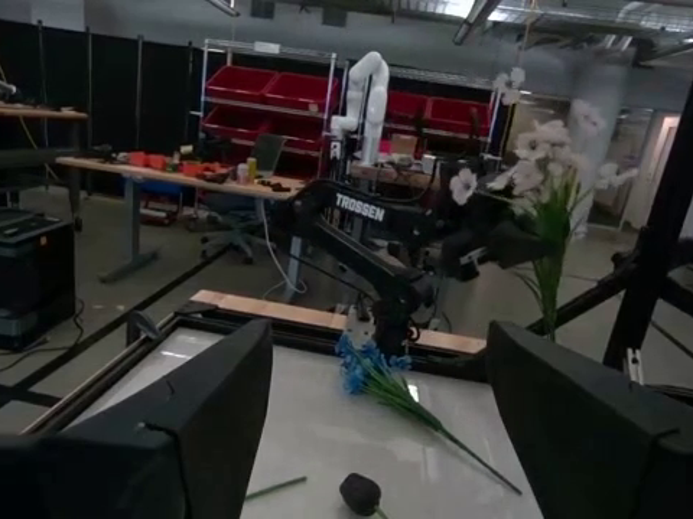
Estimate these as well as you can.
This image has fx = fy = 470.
How far back from the lens is the surface at (25, 144) in meters? Round it.
I'd estimate 3.5 m.

depth of the surface at (445, 139)
Measure in meters. Round it.
That's 3.6 m.

If I drew a straight line from the surface at (25, 144) to the surface at (198, 261), how long would it be in meters? Round it.
That's roughly 1.6 m.

Which sits further from the lens, the surface at (628, 480) or the surface at (54, 312)?
Farther: the surface at (54, 312)

What depth does the camera see the surface at (301, 351) at in meters? Round it.
About 0.8 m from the camera.

Is it more than 5 m from the camera to the surface at (198, 261)?
No

What is the direct line distance between the surface at (301, 351) and the surface at (628, 480) in meters? Round it.
About 0.7 m.

What distance is there between the surface at (536, 389) and the surface at (54, 312) in meters? Round it.
Approximately 2.8 m.

